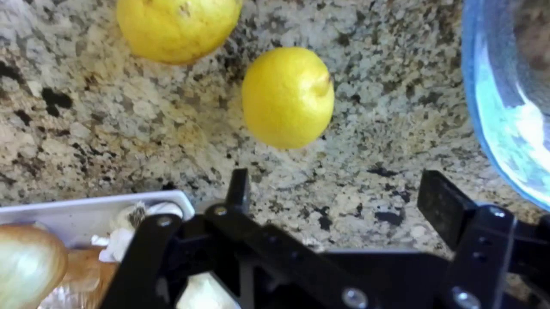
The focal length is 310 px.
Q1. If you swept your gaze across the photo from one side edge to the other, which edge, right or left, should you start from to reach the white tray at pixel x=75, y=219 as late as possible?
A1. right

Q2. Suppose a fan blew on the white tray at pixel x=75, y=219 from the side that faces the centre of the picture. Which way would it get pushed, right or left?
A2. left

